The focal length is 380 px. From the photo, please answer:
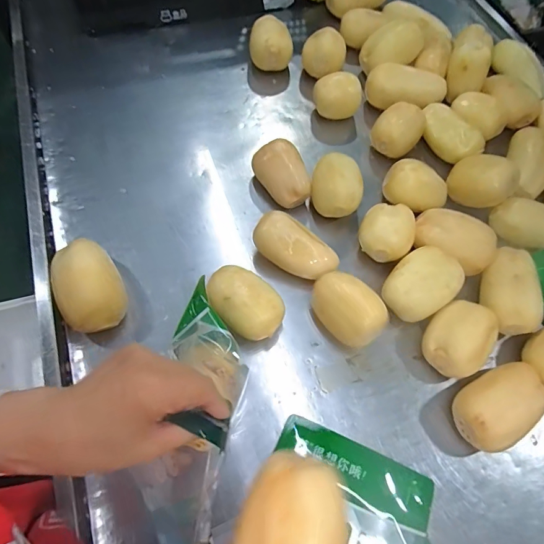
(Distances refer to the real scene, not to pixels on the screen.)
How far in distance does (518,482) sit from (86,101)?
3.119 ft

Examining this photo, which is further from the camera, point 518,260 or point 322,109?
point 322,109

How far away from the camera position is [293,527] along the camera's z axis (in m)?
0.22

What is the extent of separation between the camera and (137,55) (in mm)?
831

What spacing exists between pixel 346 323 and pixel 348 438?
5.96 inches

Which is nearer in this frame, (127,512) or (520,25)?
(127,512)

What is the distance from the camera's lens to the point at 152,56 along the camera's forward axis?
83.5cm

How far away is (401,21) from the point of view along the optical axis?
0.75 meters

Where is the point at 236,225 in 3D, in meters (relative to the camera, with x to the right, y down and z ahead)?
(-0.060, -0.079, 0.655)

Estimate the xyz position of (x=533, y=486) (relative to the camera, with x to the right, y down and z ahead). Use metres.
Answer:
(0.337, 0.277, 0.497)

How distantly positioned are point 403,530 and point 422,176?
0.50 m

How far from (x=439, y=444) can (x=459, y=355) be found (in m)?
0.12

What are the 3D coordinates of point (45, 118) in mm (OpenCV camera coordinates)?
(-424, -287, 721)

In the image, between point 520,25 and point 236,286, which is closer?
point 236,286

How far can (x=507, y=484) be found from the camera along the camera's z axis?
495mm

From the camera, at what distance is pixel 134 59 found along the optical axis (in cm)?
82.5

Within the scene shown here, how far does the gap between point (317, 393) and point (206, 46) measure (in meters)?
0.77

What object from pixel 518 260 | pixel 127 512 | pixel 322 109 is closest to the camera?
pixel 127 512

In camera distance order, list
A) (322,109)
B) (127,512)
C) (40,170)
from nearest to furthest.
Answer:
1. (127,512)
2. (40,170)
3. (322,109)

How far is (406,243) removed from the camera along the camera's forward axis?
0.58 meters

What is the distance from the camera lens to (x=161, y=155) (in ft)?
2.29

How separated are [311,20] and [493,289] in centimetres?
76.1

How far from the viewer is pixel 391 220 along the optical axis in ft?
1.94
